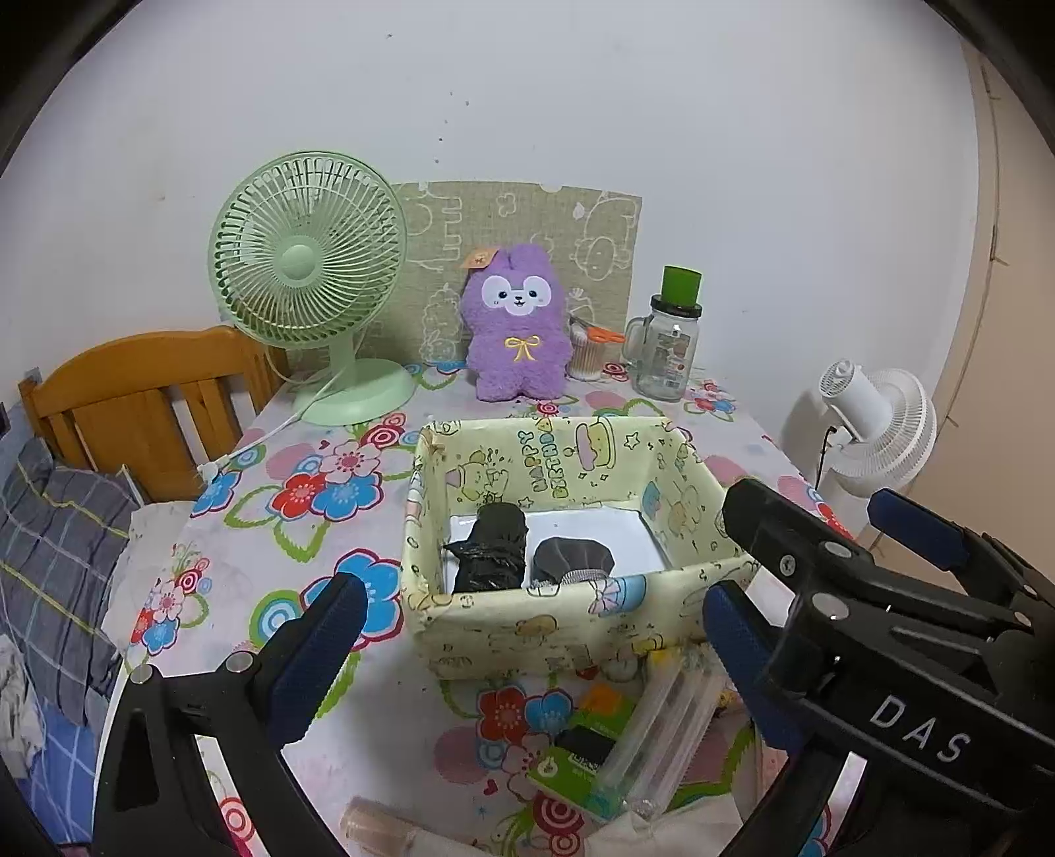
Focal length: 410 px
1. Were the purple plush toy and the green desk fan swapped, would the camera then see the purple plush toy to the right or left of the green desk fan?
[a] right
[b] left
[b]
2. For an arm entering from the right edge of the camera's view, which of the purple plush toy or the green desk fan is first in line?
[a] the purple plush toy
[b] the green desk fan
[a]
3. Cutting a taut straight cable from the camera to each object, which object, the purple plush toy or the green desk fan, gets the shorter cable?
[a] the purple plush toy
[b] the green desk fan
[b]
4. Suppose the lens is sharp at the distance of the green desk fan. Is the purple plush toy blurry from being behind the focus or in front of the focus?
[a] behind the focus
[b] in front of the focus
[a]
